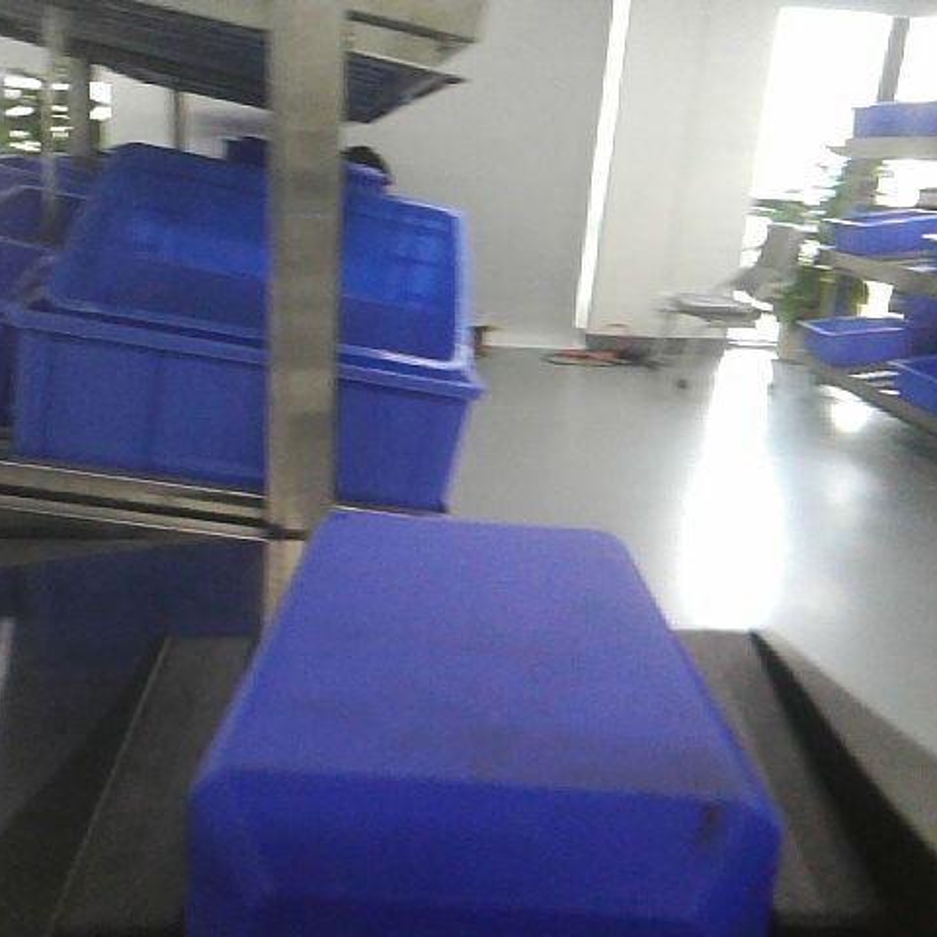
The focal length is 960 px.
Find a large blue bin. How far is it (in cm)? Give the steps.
Position in the image: (475, 742)
Edge pixels: (223, 725), (725, 725)
Apparent span = 725 - 223 = 502 px
Real span ≈ 4.0 cm
Depth = focal length * real span / apparent span = 960 * 4.0 / 502 = 7.6 cm
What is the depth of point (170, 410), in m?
0.972
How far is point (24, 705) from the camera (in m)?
0.648
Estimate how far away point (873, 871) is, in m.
0.078
